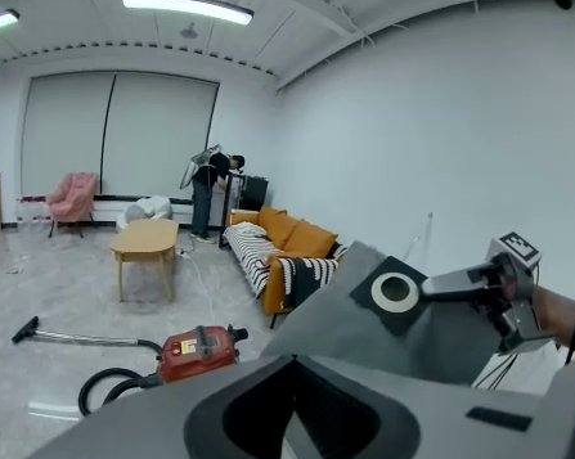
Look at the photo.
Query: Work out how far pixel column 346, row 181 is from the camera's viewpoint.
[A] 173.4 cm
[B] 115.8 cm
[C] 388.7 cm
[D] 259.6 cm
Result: A
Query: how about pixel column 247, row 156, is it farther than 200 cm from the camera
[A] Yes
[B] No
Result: A
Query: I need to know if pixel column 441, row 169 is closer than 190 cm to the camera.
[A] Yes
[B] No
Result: A
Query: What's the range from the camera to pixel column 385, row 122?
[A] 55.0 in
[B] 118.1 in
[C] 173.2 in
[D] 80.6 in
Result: A
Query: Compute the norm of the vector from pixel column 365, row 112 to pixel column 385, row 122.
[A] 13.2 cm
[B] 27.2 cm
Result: B
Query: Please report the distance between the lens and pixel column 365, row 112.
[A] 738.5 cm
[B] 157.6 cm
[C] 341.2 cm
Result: B
